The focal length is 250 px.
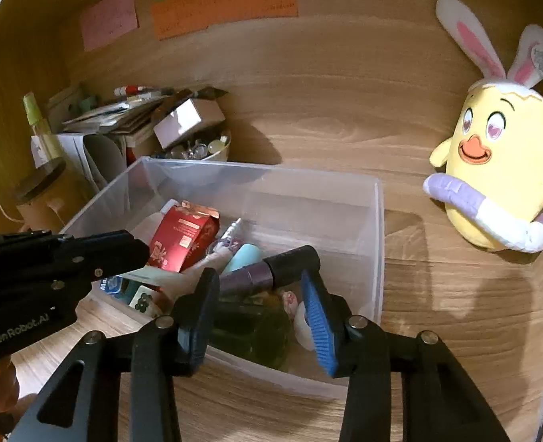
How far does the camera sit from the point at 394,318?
0.564ft

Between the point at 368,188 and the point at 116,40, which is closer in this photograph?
the point at 368,188

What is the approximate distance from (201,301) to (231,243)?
143 millimetres

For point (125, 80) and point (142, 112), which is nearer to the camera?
point (142, 112)

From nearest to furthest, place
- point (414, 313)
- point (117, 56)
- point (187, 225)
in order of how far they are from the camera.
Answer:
point (414, 313) → point (187, 225) → point (117, 56)

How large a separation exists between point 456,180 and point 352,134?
161 mm

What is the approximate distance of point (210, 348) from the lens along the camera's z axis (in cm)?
10.0

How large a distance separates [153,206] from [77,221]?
0.347 feet

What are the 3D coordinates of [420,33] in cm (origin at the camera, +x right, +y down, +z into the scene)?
(17.8, -21.4, 18.4)

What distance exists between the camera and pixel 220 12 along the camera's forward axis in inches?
8.87

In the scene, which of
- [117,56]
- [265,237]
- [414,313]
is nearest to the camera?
[414,313]

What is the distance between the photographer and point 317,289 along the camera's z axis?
102 mm

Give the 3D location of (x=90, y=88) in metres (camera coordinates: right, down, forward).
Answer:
(-0.350, -0.256, 0.331)

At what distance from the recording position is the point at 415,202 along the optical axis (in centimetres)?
27.1

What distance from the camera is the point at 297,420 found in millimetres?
124

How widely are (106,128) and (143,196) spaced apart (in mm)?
96

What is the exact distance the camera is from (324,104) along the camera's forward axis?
0.940 feet

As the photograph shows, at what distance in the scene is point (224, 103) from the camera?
0.317 meters

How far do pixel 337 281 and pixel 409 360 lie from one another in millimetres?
141

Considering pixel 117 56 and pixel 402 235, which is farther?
pixel 117 56

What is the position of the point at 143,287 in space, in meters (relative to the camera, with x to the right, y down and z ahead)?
(-0.108, 0.058, 0.185)

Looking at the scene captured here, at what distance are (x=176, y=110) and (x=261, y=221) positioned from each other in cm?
17.3

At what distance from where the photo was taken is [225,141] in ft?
0.982
